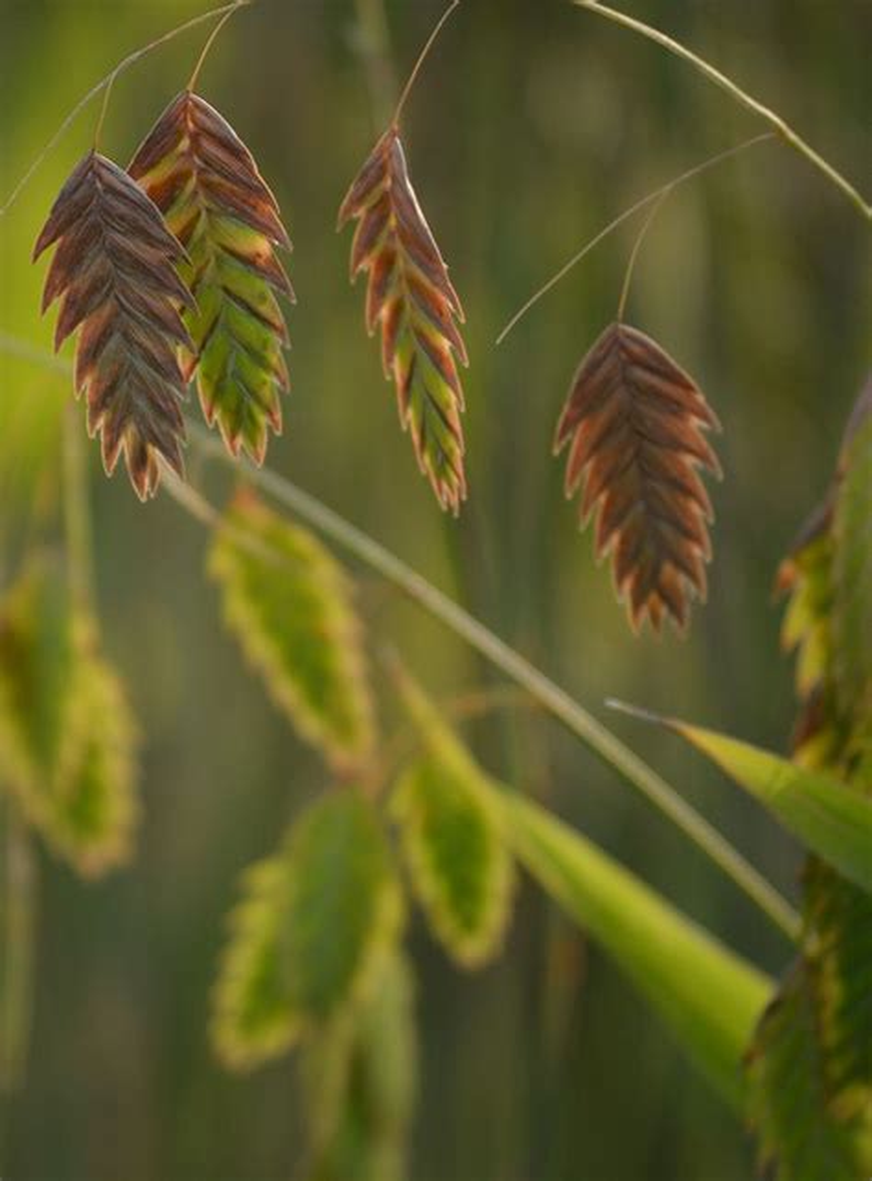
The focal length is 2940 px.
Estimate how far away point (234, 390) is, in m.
0.197
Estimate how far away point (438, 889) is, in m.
0.272
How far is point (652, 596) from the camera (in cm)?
21.2
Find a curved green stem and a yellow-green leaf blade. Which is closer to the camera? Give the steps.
Curved green stem: pixel (521, 679), depth ≈ 24.4 cm
Yellow-green leaf blade: pixel (646, 944), depth ≈ 28.3 cm
Comparison: 24.4 < 28.3
Closer: curved green stem
